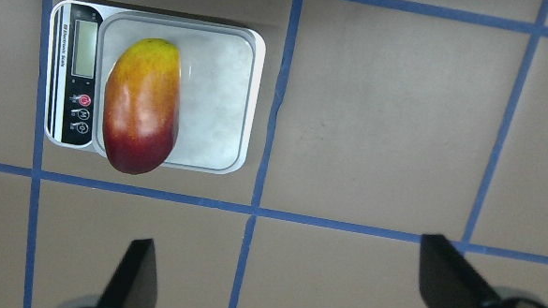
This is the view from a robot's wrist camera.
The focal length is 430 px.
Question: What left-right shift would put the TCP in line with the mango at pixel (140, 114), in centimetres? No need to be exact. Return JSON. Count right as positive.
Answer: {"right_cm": -11}

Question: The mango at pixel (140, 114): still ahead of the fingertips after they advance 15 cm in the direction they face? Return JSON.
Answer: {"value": true}

